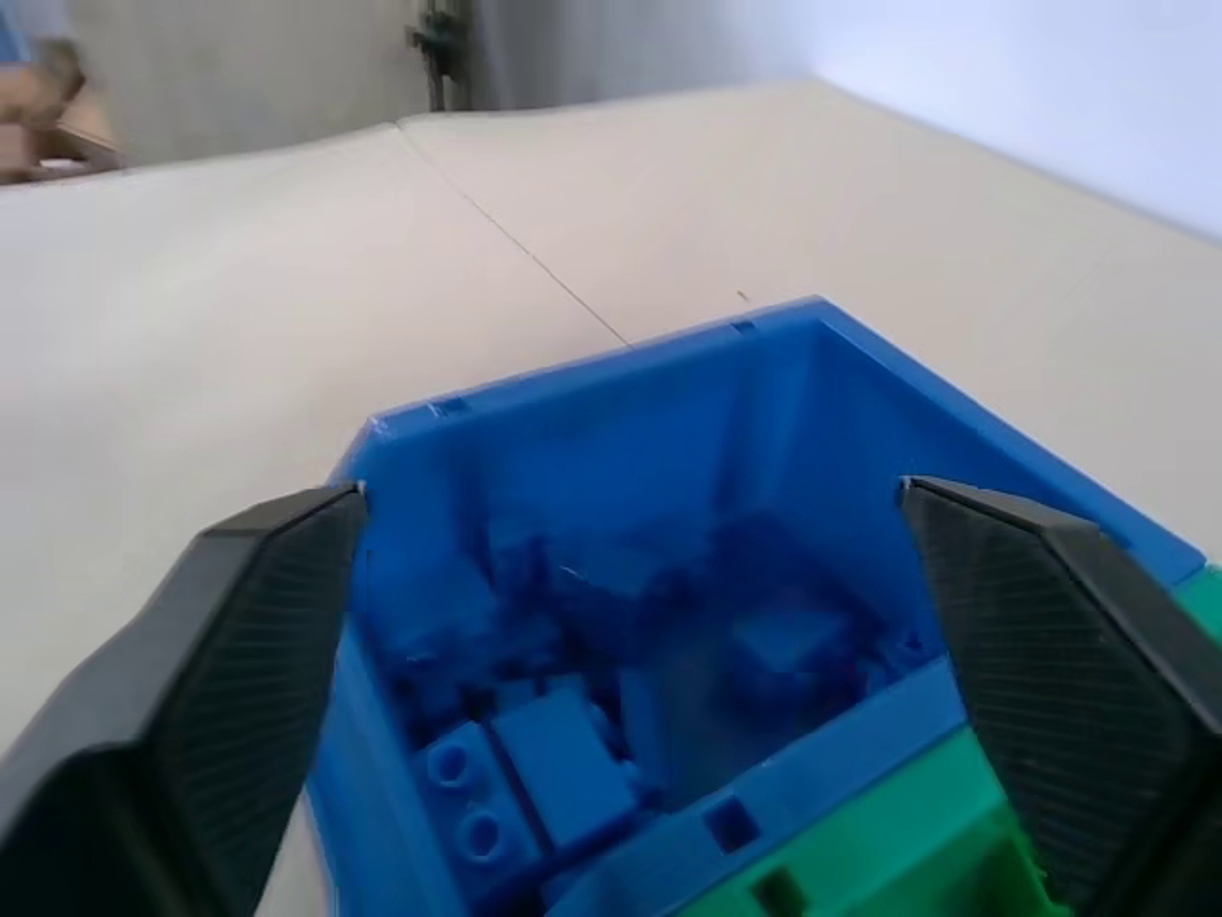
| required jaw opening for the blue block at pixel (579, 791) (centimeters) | 1.9 |
